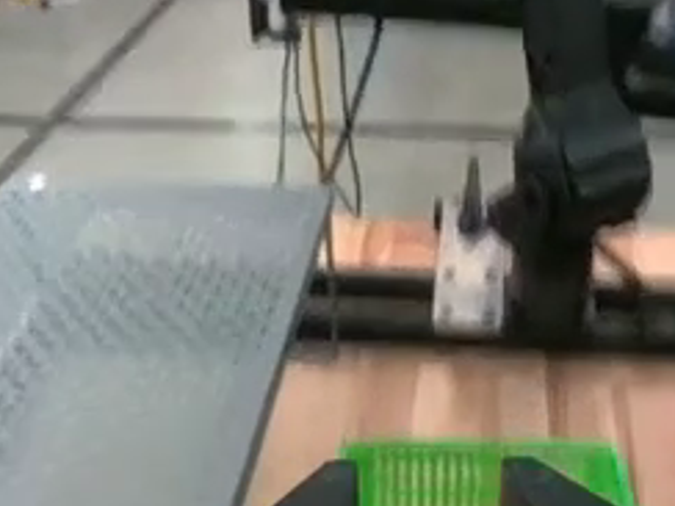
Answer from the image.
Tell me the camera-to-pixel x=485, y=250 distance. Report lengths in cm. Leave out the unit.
70.1
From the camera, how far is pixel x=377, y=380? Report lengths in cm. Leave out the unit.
61.6
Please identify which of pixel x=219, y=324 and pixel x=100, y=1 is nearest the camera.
pixel x=219, y=324
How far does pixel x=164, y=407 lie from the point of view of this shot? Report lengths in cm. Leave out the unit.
39.9
